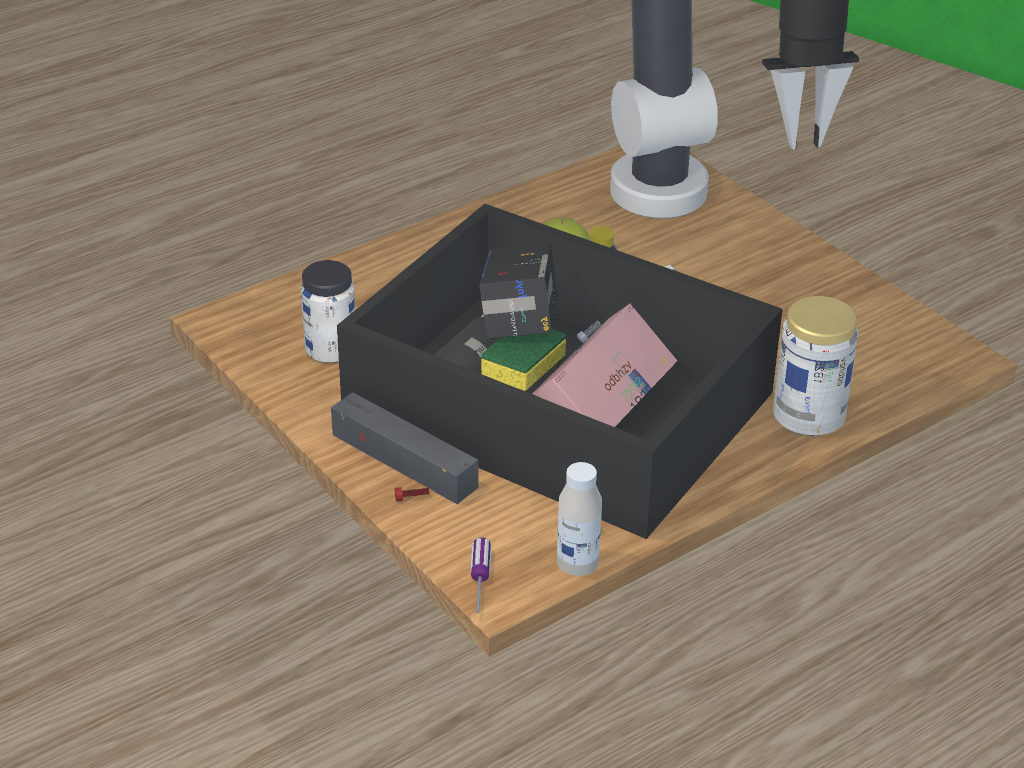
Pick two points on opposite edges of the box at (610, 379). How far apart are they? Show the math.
Physical size ≈ 9.0 cm
Edges: (579, 347), (635, 404)
Size in the image = √((635 − 579)² + (404 − 347)²) = 80 px
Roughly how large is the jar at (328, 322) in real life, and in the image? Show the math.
Physical size ≈ 12.1 cm
Edges: (328, 260), (328, 362)
Size in the image = 362 − 260 = 102 px
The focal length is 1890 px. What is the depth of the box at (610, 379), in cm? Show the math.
Distance = focal length × physical size / size in the image = 1890 × 9.0 / 80 = 212.6 cm
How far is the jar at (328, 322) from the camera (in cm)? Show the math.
Distance = focal length × physical size / size in the image = 1890 × 12.1 / 102 = 224.2 cm
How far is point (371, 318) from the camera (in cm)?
212.8
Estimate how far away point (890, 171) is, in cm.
420.9
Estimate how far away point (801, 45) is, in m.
2.02
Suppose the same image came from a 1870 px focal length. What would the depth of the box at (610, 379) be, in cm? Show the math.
Distance = focal length × physical size / size in the image = 1870 × 9.0 / 80 = 210.4 cm
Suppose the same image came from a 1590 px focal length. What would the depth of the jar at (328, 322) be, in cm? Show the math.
Distance = focal length × physical size / size in the image = 1590 × 12.1 / 102 = 188.6 cm
